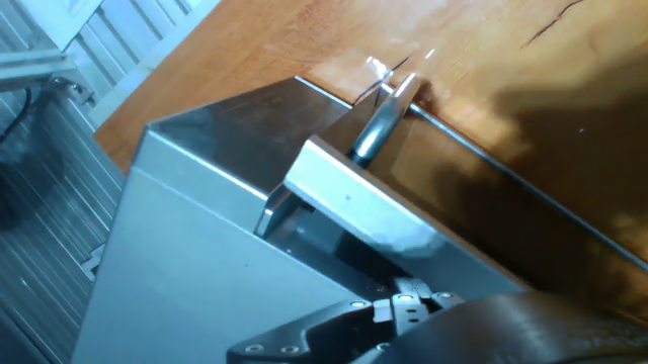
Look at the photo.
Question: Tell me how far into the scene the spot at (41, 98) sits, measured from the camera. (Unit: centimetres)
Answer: 57.4 centimetres

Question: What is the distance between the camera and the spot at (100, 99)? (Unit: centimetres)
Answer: 56.2 centimetres

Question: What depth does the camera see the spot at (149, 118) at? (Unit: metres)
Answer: 0.552 metres

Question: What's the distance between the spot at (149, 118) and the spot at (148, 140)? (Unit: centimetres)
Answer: 33.9 centimetres

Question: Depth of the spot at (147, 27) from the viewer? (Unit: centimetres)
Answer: 51.5 centimetres

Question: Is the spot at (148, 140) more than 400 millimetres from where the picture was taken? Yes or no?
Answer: No

